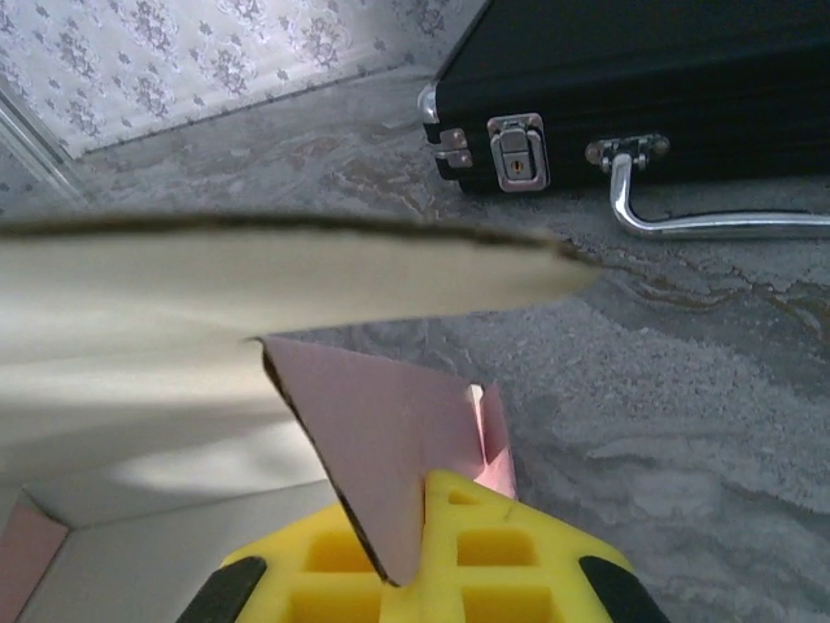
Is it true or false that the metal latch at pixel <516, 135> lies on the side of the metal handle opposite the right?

true

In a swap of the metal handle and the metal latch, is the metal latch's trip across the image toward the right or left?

right

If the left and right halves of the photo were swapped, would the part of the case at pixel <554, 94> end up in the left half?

yes

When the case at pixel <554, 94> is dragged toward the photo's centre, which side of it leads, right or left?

left

